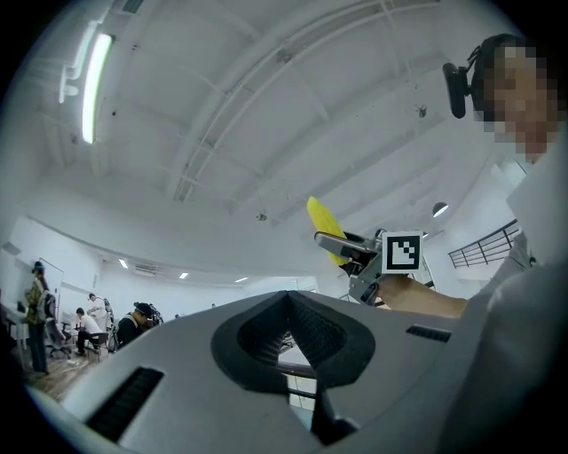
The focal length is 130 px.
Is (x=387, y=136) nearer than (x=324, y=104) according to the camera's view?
No

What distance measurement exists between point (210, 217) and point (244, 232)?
0.893 m

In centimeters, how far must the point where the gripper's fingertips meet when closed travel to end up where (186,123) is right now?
224.9

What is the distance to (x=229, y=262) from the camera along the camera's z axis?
265.6 centimetres

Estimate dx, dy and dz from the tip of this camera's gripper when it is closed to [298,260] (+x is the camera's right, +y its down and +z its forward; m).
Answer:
(0.410, 1.114, 4.442)

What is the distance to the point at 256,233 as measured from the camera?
351.8cm

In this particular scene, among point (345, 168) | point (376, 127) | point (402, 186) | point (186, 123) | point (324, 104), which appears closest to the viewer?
point (186, 123)

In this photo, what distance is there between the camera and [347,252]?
22.0 cm

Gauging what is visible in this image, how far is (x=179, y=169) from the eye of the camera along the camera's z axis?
1.690 metres

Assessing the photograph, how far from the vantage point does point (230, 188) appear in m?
2.590

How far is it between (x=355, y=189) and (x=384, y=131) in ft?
5.356

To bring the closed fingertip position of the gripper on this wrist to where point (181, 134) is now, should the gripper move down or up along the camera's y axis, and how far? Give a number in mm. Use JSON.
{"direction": "up", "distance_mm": 1315}

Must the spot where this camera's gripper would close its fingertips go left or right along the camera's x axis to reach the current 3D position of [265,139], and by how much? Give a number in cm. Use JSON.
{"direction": "left", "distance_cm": 33.8}

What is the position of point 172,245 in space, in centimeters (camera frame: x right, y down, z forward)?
(-195.7, 31.7, 188.1)

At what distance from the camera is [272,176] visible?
2.484m

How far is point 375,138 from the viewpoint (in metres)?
2.125

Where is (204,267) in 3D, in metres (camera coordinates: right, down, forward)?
(-1.526, 0.758, 2.207)

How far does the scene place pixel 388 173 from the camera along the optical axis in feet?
9.743

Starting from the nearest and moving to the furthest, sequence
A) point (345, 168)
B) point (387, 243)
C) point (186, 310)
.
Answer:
point (387, 243) → point (345, 168) → point (186, 310)

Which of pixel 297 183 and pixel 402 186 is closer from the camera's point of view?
pixel 297 183

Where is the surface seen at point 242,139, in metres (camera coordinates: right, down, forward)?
(-0.674, -1.344, 1.790)

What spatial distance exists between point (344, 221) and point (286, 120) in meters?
3.678

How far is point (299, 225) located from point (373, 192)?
2.569m

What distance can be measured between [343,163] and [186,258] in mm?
3597

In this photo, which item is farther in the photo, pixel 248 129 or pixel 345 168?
pixel 345 168

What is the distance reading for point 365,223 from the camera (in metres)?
4.794

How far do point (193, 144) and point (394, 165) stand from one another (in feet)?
14.027
